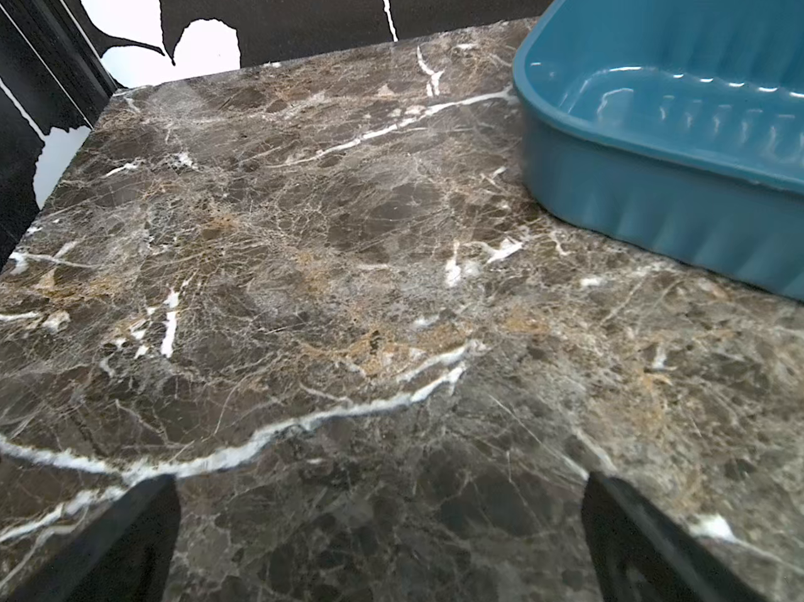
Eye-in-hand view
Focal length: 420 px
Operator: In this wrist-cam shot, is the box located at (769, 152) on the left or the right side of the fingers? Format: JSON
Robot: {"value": "right"}
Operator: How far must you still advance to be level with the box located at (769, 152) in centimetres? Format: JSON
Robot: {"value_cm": 16.3}
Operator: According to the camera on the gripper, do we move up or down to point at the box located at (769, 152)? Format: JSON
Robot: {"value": "up"}
